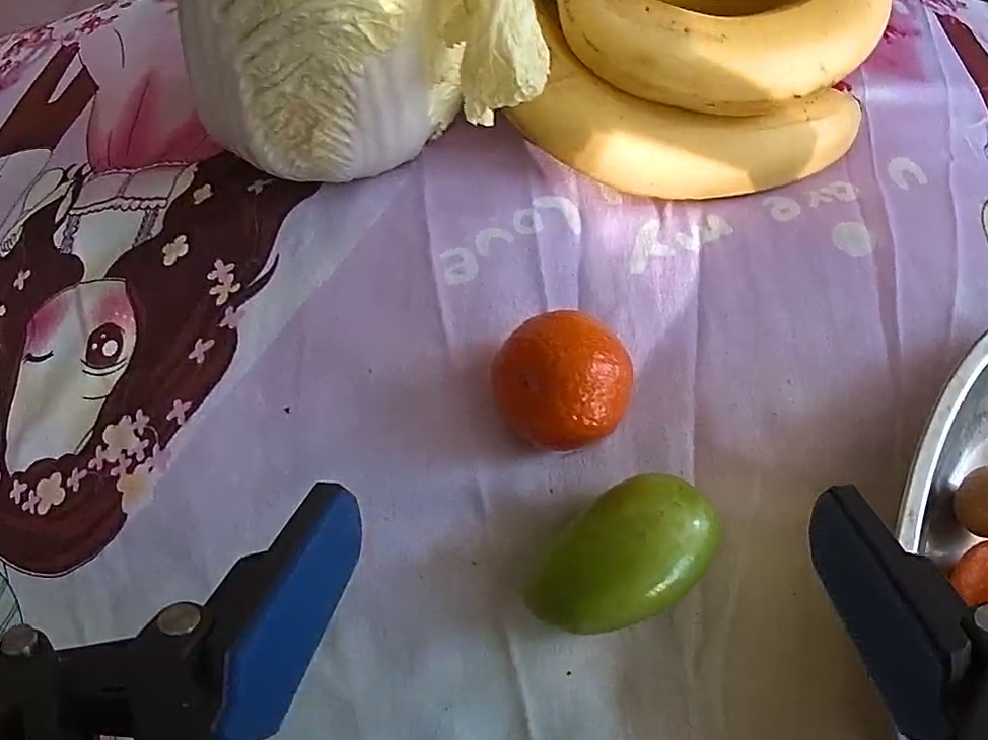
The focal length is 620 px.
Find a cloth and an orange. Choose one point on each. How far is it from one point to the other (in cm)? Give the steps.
Cloth: at (52, 433), depth ≈ 17.5 cm
Orange: at (564, 374), depth ≈ 16.6 cm
Gap in the image plane ≈ 20.5 cm
Depth gap = 17.5 - 16.6 = 0.9 cm
Straight-line distance = √(gap in the image plane² + depth gap²) = √(20.5² + 0.9²) = 20.5 cm
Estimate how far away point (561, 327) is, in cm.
17.1
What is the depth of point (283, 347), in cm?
19.6
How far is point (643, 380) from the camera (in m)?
0.199
